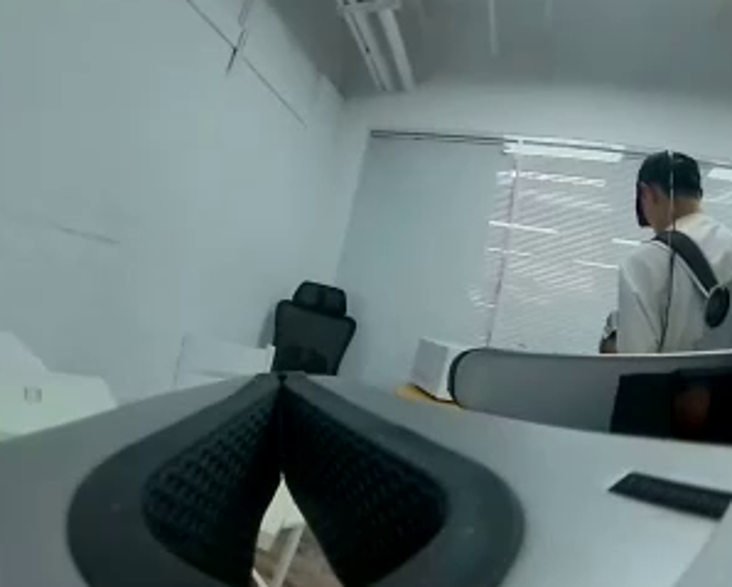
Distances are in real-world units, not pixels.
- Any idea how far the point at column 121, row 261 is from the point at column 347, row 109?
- 2.19 m.
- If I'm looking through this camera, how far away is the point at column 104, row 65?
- 0.89 m.
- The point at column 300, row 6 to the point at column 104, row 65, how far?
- 1.57 m.
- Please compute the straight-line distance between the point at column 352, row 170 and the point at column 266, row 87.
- 1.03 m.
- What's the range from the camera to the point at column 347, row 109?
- 2.73 m.
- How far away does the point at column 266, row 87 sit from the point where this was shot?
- 1.80 m.
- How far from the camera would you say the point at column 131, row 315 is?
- 1.38 m.
